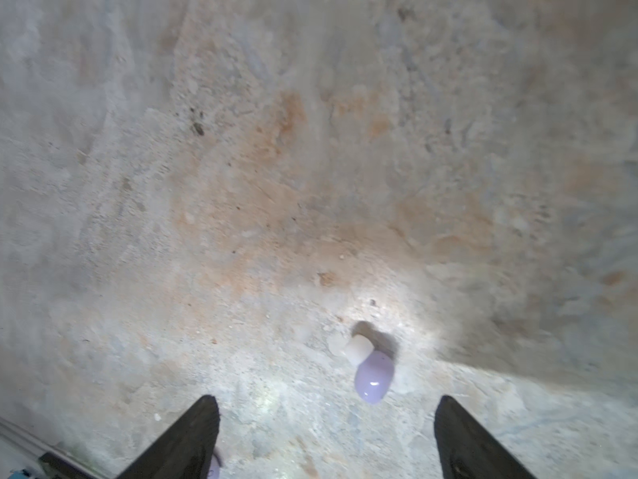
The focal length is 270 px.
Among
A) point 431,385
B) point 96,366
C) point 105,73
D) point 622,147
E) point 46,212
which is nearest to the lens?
point 622,147

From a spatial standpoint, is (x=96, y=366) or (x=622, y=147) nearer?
(x=622, y=147)

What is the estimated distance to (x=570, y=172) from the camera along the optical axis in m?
0.08

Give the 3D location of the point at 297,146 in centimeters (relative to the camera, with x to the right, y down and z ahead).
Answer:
(-0.9, -3.3, 10.7)

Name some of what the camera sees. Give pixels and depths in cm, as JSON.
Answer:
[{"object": "lilac earbud", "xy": [372, 377], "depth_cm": 11.7}]

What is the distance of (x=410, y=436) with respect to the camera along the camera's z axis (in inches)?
4.81

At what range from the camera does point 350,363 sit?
124 millimetres

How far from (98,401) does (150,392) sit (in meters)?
0.09

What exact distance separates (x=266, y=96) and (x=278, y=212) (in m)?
0.04

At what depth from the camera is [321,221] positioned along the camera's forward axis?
111 millimetres

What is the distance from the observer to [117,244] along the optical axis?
0.550ft

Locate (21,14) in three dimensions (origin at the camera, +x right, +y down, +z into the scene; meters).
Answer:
(-0.149, -0.106, 0.144)

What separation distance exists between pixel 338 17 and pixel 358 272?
0.08 metres

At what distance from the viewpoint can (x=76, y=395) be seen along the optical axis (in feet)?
0.86

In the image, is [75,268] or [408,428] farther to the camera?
[75,268]

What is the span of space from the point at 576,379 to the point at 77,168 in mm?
257

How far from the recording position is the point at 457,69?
0.269ft

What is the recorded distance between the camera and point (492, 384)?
0.10 m
